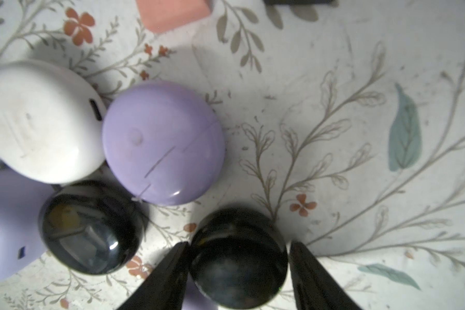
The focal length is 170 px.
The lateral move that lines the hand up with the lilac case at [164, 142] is 2.9 cm to the left.
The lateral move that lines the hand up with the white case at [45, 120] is 7.6 cm to the left.
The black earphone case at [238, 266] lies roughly 1.9 cm from the fingertips.
